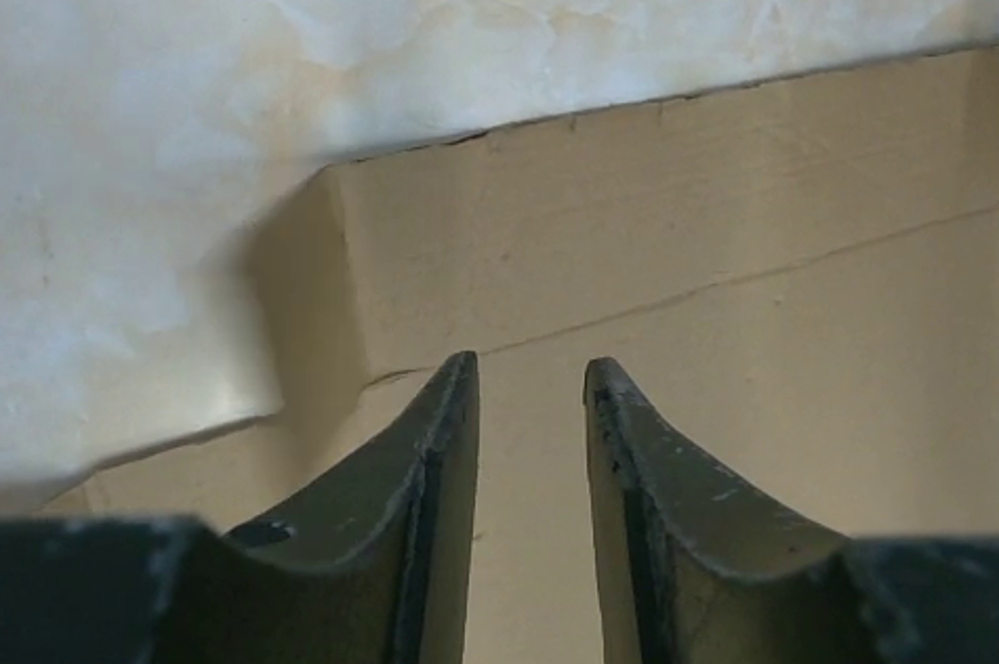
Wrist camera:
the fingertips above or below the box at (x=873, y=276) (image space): Below.
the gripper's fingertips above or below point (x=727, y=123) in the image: Below.
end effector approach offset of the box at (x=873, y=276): 102 mm.
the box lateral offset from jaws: 115 mm to the right.
